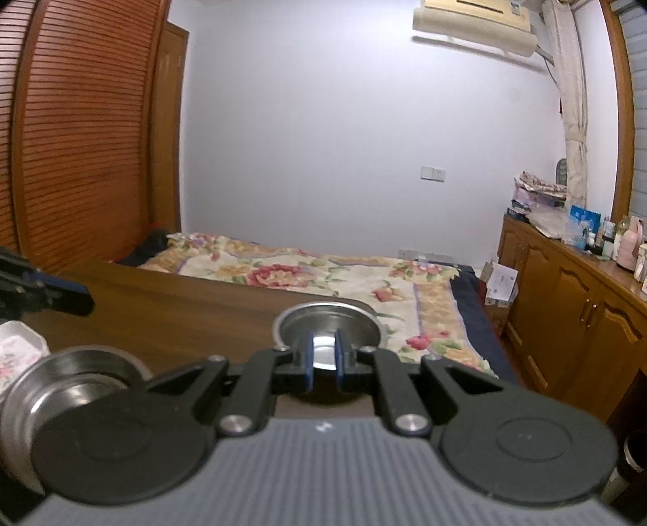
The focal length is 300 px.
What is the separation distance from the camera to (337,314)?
37.4 centimetres

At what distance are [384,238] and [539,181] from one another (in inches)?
46.60

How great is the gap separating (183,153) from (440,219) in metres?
2.050

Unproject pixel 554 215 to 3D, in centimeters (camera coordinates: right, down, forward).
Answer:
(136.4, -30.1, 137.9)

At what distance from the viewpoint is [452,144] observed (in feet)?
5.826

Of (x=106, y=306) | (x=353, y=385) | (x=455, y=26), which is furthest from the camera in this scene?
(x=455, y=26)

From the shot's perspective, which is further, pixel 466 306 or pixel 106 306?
pixel 466 306

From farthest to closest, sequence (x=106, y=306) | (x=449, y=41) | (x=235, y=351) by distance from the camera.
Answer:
(x=449, y=41) > (x=106, y=306) > (x=235, y=351)

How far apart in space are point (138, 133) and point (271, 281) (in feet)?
3.053

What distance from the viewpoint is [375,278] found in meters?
1.224

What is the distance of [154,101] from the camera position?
108.4 cm

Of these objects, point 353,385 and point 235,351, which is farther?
point 235,351

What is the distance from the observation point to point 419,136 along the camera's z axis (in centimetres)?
180.5

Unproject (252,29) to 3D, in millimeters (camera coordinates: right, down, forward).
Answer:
(-555, -1793, 1699)

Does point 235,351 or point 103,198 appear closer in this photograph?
point 235,351

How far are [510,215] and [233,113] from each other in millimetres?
2118

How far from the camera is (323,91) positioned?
180.9 centimetres

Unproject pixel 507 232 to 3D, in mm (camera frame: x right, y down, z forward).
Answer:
(1251, -228, 1775)

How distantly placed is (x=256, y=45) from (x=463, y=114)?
5.147 ft

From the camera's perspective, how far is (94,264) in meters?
0.536

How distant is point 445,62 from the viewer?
1585 millimetres

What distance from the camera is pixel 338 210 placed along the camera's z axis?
2073mm

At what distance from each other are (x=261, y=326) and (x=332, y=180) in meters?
1.749
